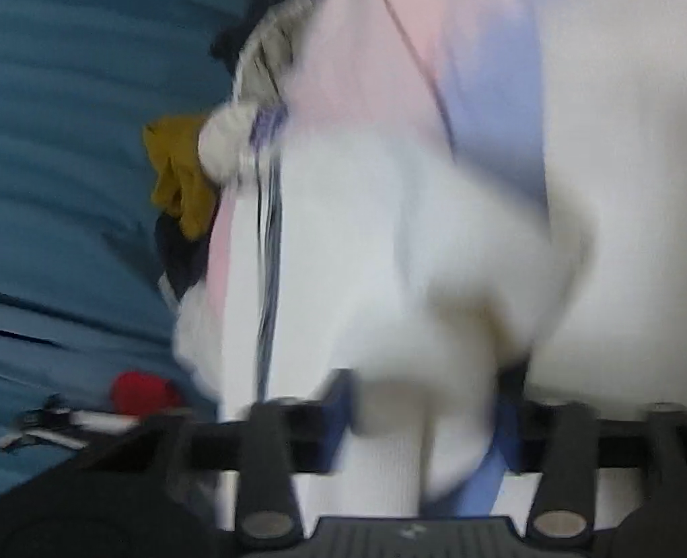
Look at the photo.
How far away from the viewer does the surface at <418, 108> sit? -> Around 21.4 cm.
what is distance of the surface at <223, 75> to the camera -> 131.6 cm or so.
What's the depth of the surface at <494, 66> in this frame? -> Estimated at 17.5 cm.
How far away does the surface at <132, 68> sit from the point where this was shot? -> 123.7 cm.
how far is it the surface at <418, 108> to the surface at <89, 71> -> Somewhere around 134.2 cm.
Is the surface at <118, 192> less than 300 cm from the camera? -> Yes.
